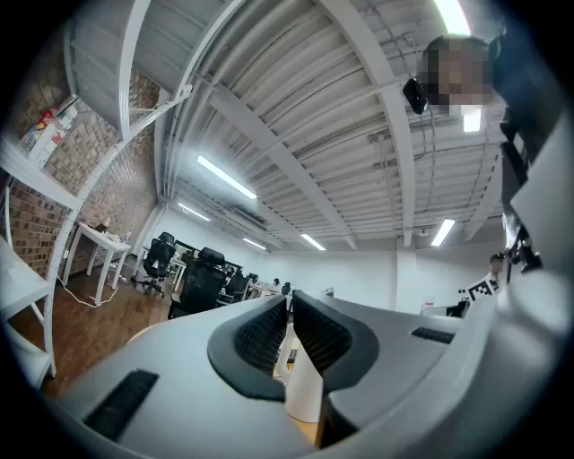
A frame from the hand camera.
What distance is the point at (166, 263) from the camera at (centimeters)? Approximately 206.9 centimeters.
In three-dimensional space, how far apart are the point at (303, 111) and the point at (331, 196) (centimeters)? 166.6 centimeters
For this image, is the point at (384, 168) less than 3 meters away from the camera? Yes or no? yes
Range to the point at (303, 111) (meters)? The camera is 1.339 meters from the point at (303, 111).
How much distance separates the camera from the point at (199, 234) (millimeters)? Looks like 3963 millimeters.
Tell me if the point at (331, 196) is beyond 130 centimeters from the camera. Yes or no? yes
